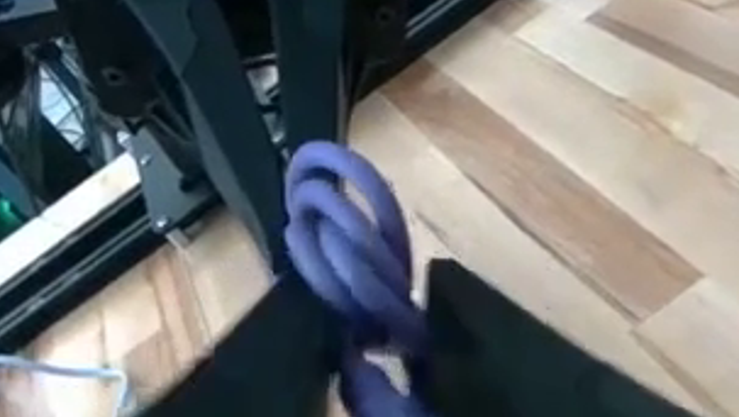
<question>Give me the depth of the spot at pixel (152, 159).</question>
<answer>Around 65.0 centimeters</answer>
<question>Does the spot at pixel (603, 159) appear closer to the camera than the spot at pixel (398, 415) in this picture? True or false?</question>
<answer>False</answer>
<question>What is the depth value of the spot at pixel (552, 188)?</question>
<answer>Around 45.1 centimeters</answer>
